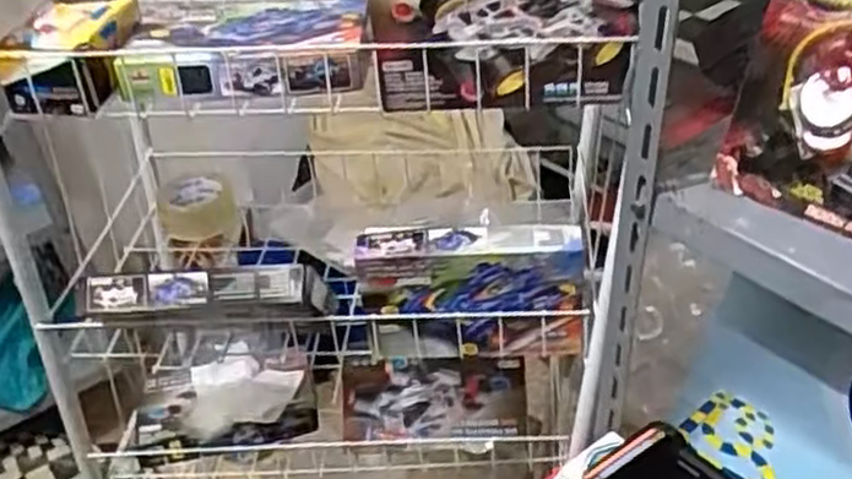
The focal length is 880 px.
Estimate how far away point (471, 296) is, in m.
0.92
